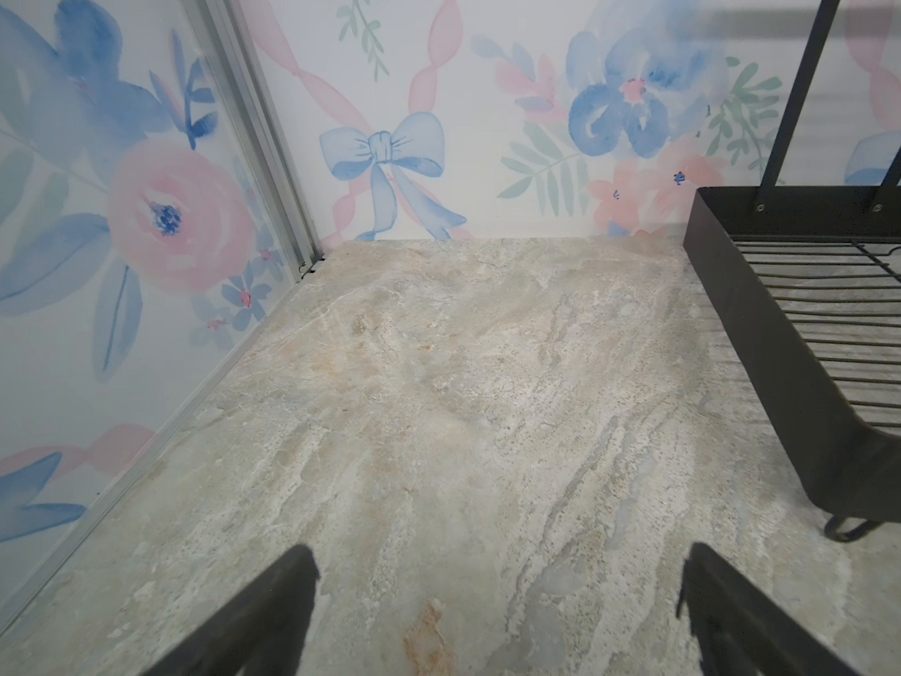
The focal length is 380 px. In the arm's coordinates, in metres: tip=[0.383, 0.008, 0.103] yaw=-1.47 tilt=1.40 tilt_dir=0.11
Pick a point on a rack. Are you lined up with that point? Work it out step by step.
Rack: pixel (786, 374)
Where the gripper would land if lowered straight down: below the image
Offset right in the image ≈ 0.150 m
Offset up in the image ≈ 0.103 m
Image right, in the arm's axes = (cos(yaw), sin(yaw)) = (cos(-1.47), sin(-1.47)) = (0.101, -0.995)
Image up, in the arm's axes = (-sin(yaw), cos(yaw)) = (0.995, 0.101)
Move = offset right * image right + offset up * image up = 0.150 * (0.101, -0.995) + 0.103 * (0.995, 0.101) = (0.118, -0.139) m
New position = tip + move = (0.383, 0.008) + (0.118, -0.139) = (0.501, -0.131) m
Distance to move = sqrt(0.118^2 + (-0.139)^2) = 0.182 m
Lined up (within 0.02 m)? 0.182 >= 0.02, so no
